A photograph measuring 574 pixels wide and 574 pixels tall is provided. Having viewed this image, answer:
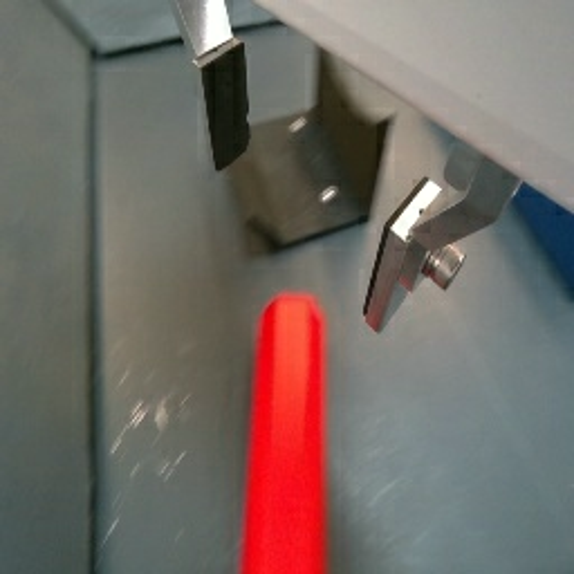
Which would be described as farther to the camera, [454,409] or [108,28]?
[108,28]

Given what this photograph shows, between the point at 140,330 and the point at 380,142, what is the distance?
0.20 meters

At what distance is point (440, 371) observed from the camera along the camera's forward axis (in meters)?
0.23

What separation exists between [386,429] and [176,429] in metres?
0.13

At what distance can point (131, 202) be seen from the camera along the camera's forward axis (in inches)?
12.02

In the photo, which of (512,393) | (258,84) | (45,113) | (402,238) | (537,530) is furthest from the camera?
(258,84)

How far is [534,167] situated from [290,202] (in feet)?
0.78

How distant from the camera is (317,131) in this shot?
33.5cm

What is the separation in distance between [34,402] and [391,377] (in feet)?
0.70

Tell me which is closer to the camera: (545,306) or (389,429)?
(389,429)

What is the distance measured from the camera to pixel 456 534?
190 mm

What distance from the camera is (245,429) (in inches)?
8.55

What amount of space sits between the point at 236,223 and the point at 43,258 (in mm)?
140

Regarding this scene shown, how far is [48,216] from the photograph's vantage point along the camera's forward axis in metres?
0.26

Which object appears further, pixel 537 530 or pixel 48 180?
pixel 48 180

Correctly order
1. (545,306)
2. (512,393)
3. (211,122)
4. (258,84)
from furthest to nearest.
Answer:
1. (258,84)
2. (545,306)
3. (512,393)
4. (211,122)

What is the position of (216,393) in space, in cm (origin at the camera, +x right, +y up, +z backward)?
(-4.2, -5.2, -22.8)

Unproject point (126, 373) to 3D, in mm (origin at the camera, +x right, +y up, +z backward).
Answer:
(-104, -44, -234)

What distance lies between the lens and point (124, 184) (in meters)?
0.32

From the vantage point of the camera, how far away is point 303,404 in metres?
0.18

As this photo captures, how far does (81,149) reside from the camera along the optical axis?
0.32 metres

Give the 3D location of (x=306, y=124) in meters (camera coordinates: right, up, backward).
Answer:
(0.025, 0.118, -0.339)

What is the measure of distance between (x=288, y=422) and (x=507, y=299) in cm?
18.8
